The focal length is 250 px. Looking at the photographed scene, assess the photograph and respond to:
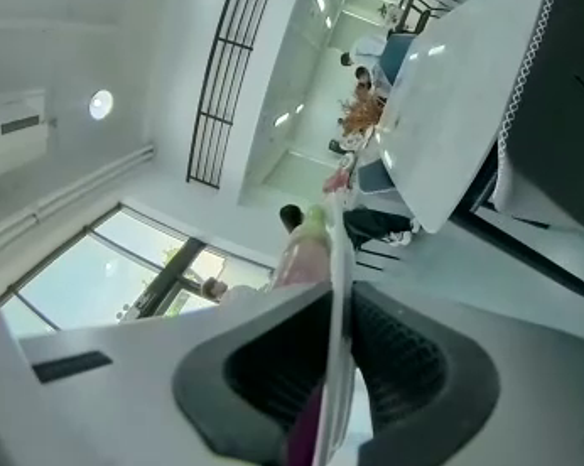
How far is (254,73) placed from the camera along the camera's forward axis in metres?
4.13

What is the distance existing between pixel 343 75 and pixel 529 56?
6672 millimetres

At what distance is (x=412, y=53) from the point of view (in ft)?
3.34

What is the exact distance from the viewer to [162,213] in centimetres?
510.1

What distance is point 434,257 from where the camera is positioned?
181.0cm

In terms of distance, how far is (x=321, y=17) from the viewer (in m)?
4.49

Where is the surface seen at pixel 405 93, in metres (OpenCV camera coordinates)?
(0.510, -0.623, 0.960)

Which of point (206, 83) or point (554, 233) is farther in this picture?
point (206, 83)

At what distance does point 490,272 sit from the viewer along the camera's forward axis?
1201mm

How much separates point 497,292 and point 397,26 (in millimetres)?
3019

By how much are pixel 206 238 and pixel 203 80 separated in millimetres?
3139

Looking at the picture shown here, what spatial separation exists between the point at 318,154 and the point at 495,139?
7027 mm

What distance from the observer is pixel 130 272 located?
14.003 ft

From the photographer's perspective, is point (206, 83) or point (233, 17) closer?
point (233, 17)

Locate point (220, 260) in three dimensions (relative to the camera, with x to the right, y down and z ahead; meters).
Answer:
(-1.391, 0.559, 5.164)

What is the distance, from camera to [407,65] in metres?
1.06
